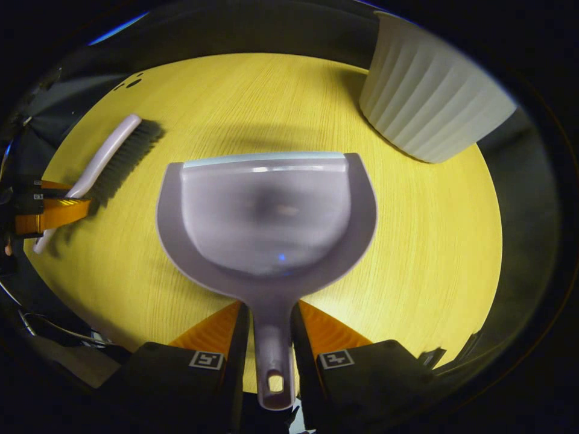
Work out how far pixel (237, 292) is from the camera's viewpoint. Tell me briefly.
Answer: 13.7 centimeters from the camera.
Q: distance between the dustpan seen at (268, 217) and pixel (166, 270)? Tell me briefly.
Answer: Approximately 11.7 centimeters.
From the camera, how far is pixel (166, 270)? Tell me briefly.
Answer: That's 15.3 centimeters.
